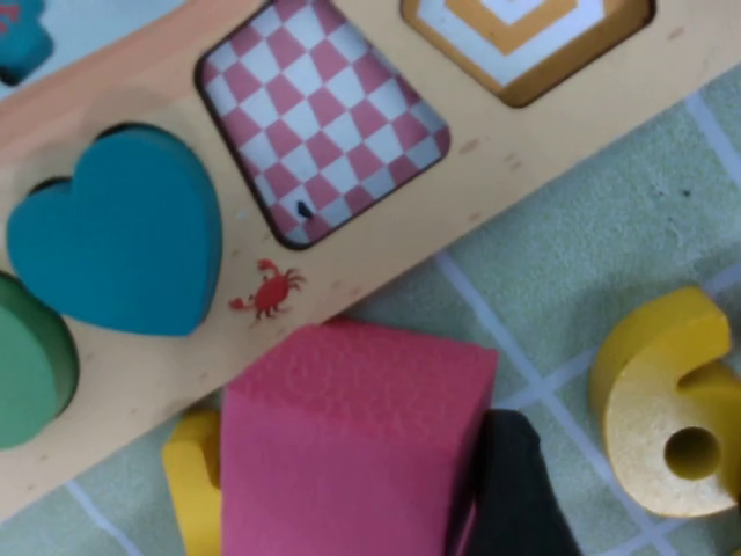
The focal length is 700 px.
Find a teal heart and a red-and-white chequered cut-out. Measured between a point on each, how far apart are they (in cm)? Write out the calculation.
Teal heart: pixel (117, 243), depth ~ 11.6 cm
Red-and-white chequered cut-out: pixel (325, 129), depth ~ 11.7 cm
Difference in the image plane ~ 3.9 cm
Depth difference = 11.7 - 11.6 = 0.1 cm
Straight-line distance = sqrt(difference in the image plane**2 + depth difference**2) = sqrt(3.9**2 + 0.1**2) = 3.9 cm
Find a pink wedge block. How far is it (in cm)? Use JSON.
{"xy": [349, 440], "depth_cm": 9.4}
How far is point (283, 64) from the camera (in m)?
0.11
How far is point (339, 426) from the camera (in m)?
0.10
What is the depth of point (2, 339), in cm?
12.6
